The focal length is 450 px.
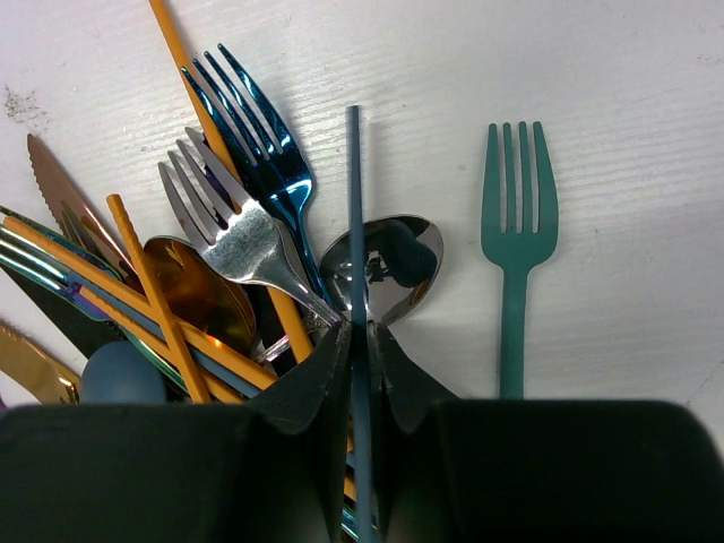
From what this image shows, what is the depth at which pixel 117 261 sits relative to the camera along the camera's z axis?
173 mm

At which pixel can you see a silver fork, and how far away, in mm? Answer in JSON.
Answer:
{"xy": [227, 232], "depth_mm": 143}

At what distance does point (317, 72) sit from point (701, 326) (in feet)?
0.506

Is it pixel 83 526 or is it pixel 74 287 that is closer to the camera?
pixel 83 526

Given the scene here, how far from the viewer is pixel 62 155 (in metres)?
0.175

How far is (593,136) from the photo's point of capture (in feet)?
0.467

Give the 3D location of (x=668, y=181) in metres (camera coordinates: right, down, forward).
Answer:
(0.099, -0.028, 0.140)

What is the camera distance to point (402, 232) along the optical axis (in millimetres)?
140

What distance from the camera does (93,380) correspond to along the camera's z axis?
0.173m

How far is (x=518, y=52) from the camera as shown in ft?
0.469

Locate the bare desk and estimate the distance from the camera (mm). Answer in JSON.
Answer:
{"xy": [634, 136], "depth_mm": 140}

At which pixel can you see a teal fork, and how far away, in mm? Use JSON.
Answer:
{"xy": [517, 226], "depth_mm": 147}

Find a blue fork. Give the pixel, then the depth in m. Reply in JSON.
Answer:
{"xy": [266, 153], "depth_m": 0.155}

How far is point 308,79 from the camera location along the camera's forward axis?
0.155m

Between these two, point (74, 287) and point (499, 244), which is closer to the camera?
point (499, 244)

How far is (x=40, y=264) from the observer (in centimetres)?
16.6

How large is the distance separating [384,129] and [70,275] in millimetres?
127

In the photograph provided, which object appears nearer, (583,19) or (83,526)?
(83,526)

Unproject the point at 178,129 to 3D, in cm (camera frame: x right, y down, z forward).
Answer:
(-6.7, -5.2, 16.6)

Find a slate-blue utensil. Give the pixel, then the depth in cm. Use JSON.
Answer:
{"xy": [353, 204], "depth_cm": 14.5}

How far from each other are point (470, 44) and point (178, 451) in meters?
0.151

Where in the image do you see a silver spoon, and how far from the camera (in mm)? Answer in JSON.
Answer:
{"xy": [396, 266], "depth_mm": 142}

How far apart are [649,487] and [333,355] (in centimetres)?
8.5
